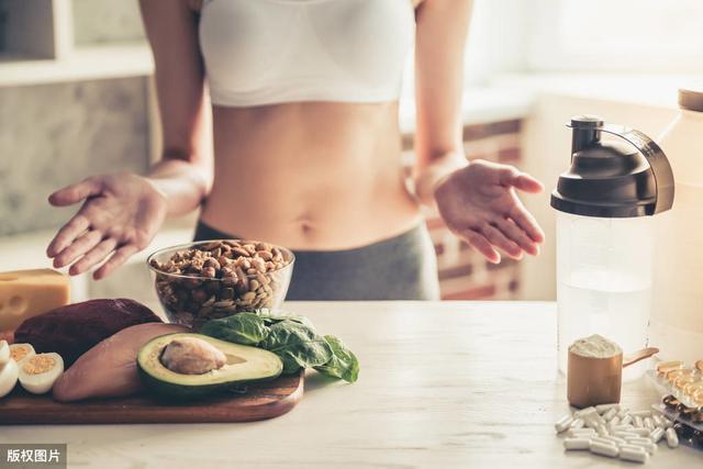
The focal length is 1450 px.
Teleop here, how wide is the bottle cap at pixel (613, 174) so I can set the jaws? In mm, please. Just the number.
84
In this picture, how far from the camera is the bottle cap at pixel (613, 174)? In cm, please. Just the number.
117.6
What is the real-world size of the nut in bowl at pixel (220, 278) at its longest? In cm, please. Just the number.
11.7
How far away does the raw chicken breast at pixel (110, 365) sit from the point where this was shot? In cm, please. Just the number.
115.4
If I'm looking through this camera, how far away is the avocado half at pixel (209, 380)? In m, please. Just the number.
1.132
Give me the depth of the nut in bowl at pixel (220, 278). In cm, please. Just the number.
120.5
